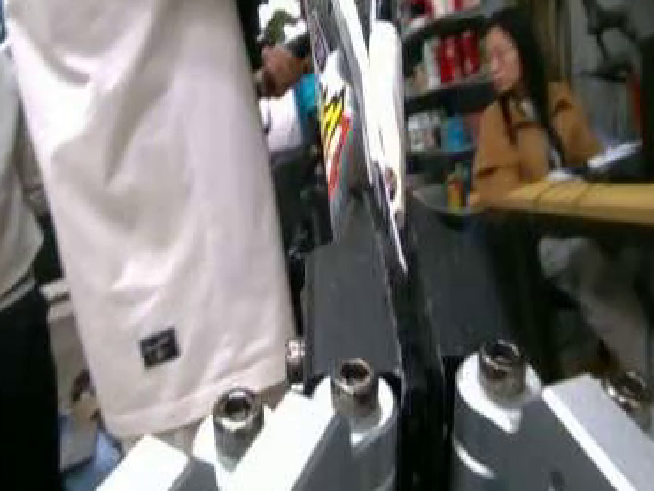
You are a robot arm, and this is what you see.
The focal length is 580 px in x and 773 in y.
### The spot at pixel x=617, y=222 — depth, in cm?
128.8 cm

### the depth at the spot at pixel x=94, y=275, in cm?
72.5 cm

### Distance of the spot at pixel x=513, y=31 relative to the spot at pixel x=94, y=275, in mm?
1757 mm

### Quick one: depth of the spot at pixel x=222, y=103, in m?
0.717 m

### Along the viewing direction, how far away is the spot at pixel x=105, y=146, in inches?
27.7 in

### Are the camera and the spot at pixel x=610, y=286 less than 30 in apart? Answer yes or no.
No

